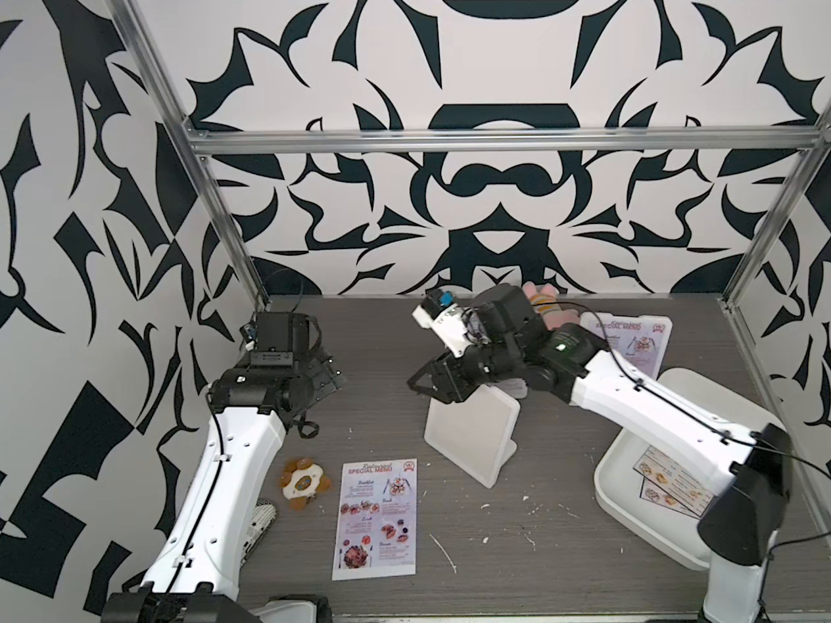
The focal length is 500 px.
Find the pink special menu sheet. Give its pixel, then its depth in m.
(375, 535), 0.868 m
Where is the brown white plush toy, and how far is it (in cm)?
(302, 479), 89.8 cm
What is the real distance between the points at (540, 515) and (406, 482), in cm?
25.3
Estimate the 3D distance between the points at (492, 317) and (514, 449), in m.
0.435
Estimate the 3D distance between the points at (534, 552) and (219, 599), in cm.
56.3
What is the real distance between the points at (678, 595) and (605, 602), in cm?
12.4
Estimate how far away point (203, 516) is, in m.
0.436
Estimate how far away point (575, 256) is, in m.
1.192
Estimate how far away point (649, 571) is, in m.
0.834
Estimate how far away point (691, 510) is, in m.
0.890
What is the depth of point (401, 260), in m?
1.190
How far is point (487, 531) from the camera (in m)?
0.876
